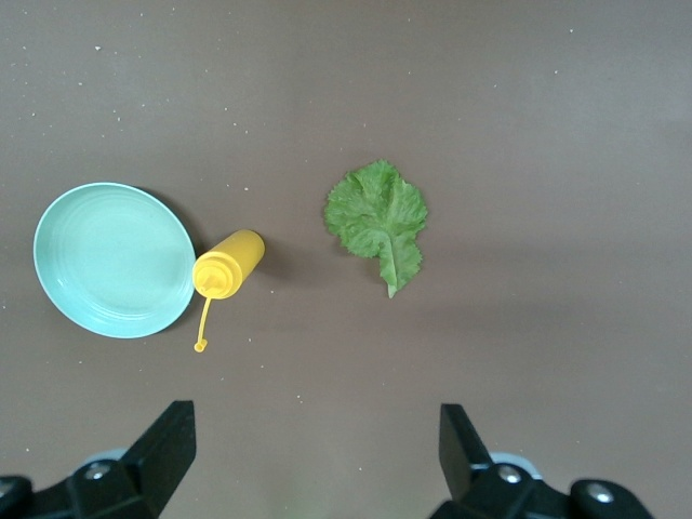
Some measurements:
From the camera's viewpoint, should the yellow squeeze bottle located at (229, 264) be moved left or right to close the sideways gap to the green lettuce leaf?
right
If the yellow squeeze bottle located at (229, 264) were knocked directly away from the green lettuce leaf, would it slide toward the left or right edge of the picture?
left
